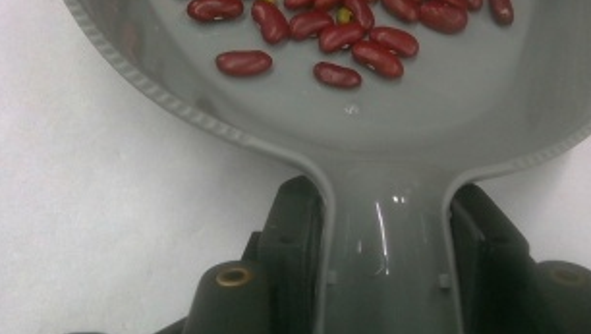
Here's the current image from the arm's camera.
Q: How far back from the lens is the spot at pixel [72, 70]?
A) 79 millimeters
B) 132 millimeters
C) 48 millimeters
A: B
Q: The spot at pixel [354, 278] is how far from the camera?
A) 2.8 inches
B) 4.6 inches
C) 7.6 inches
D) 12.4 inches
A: A
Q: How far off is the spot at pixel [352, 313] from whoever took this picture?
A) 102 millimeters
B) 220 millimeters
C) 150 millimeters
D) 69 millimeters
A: D
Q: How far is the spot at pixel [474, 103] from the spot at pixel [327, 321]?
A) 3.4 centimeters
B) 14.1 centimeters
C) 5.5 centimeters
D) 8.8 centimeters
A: D
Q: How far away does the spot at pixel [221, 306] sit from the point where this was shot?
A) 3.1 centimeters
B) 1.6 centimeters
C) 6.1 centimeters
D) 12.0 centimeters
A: C
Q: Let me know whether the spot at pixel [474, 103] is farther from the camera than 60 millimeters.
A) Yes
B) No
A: A
